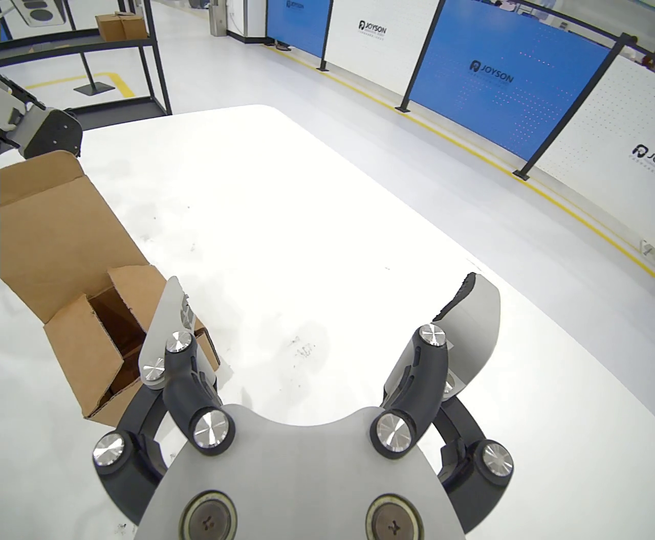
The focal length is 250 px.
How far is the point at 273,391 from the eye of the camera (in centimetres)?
23.4

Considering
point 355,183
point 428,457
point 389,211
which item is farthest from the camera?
point 355,183

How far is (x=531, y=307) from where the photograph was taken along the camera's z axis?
1.078ft

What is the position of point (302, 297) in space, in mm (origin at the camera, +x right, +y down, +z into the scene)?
(-13, 36, 299)

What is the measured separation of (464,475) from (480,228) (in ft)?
5.92

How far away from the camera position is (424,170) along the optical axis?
6.088ft

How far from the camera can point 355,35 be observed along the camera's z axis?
259.9cm

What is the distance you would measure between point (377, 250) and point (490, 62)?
269.3 centimetres

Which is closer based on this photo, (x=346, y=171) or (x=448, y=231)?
(x=346, y=171)

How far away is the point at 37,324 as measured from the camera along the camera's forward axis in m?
0.24

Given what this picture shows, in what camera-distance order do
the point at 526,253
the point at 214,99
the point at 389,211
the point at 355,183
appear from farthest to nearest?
the point at 214,99, the point at 526,253, the point at 355,183, the point at 389,211

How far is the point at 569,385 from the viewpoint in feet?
0.87

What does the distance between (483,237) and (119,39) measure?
7.067ft

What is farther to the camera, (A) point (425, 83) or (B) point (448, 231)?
(A) point (425, 83)

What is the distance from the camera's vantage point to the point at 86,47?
3.024 feet

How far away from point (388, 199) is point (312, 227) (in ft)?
0.54

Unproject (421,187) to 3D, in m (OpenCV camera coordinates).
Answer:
(0.770, -0.567, 1.697)

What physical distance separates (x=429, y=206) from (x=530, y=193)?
1134 mm

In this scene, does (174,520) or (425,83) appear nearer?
(174,520)

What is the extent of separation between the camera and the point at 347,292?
1.021ft

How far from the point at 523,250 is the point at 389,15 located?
261.9 cm

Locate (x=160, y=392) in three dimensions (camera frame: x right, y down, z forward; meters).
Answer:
(-0.050, 0.041, 0.081)

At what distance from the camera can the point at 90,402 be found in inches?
5.54
